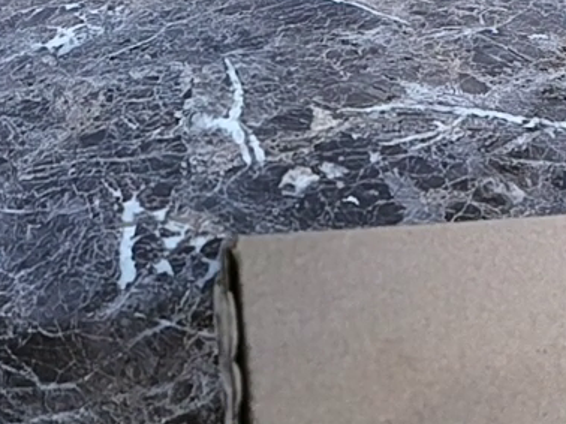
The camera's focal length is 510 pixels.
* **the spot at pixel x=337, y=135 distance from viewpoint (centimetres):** 22.0
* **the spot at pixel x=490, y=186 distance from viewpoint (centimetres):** 20.8
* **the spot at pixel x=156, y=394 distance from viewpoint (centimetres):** 15.3
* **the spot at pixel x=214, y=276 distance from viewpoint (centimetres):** 17.8
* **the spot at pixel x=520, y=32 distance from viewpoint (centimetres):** 27.8
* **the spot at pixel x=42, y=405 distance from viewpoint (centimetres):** 14.7
